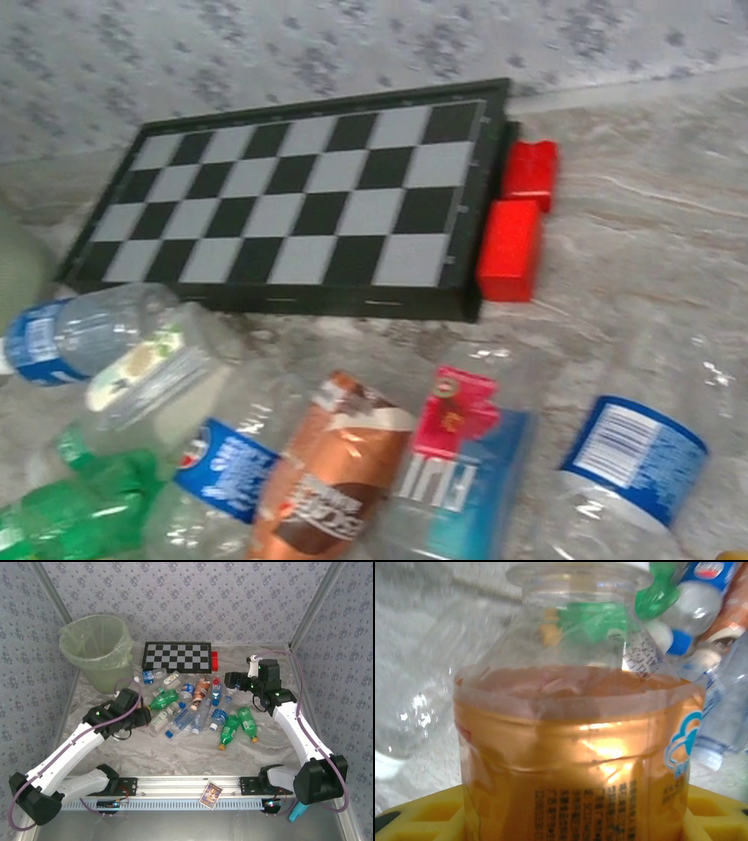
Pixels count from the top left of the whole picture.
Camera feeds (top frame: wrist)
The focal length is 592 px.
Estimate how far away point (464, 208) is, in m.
0.375
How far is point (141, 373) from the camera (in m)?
0.370
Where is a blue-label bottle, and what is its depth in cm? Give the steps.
Pixel: (614, 483)
Endpoints: (564, 461), (675, 514)
Span in pixels = √((675 - 564)² + (514 - 461)²) = 123 px
Physical span ≈ 5.2 cm
Depth = focal length × physical span / span in pixels = 592 × 5.2 / 123 = 25.0 cm
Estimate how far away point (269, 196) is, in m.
0.444
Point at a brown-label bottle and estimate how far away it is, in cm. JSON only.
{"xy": [319, 506], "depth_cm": 29.7}
